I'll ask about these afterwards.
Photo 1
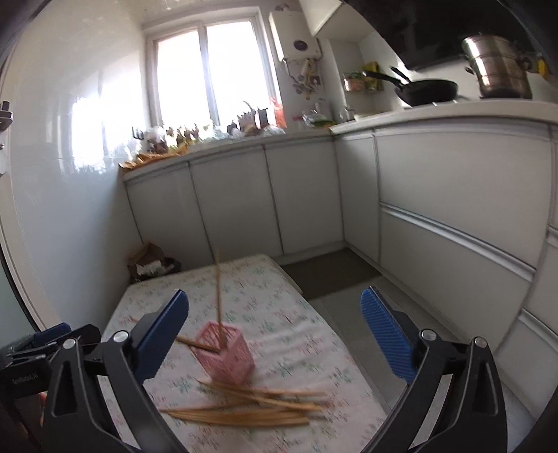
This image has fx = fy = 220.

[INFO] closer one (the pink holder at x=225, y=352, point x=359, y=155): pink holder at x=225, y=352
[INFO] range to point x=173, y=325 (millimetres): 88
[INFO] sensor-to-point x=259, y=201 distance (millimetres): 1135
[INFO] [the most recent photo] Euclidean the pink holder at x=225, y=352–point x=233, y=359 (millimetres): 29
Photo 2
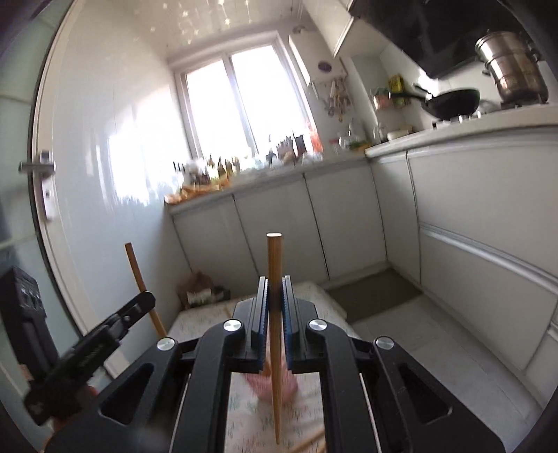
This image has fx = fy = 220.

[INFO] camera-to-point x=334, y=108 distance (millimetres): 1491
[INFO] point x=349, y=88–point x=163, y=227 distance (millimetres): 1707
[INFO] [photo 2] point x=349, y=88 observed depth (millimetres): 1403
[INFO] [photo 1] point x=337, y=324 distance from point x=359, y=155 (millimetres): 758
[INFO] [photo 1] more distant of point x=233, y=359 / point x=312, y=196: point x=312, y=196
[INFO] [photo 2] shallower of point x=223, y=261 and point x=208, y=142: point x=223, y=261
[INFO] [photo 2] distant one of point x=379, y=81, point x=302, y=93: point x=302, y=93
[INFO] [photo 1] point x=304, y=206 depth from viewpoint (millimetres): 1196
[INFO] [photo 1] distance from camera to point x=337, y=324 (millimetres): 788
